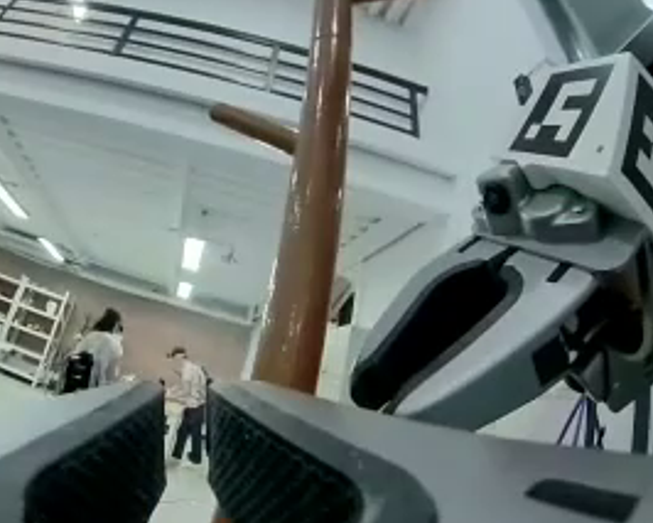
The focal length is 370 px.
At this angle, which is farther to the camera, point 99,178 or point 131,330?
point 131,330

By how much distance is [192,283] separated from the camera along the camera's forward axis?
511.0 cm

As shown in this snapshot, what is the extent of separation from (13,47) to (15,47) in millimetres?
21

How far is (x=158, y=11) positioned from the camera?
2.642 metres

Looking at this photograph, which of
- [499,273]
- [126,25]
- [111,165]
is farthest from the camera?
[111,165]

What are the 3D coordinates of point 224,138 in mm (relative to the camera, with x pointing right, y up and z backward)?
(-648, 822, -2331)

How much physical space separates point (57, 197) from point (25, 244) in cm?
149.2

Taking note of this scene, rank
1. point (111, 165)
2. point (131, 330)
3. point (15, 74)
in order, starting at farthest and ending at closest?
point (131, 330), point (111, 165), point (15, 74)

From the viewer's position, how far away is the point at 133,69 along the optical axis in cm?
211.5

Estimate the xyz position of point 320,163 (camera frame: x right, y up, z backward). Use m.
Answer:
(-0.002, 0.055, -0.210)

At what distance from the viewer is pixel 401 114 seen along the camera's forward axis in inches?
126.76

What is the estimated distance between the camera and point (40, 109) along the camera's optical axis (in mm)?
1932

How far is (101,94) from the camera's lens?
2039 mm

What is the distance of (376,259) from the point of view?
386.8cm

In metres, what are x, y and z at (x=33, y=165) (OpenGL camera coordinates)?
(-3.087, 0.985, -3.029)

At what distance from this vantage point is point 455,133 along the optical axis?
2.952 meters

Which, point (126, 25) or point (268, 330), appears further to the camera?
point (126, 25)

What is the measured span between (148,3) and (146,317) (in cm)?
421.1

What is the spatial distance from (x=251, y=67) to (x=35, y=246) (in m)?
4.275

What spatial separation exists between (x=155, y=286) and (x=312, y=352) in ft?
18.375

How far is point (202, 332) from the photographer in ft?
17.336

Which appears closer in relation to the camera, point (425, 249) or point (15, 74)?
point (15, 74)

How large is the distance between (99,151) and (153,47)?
3.628ft
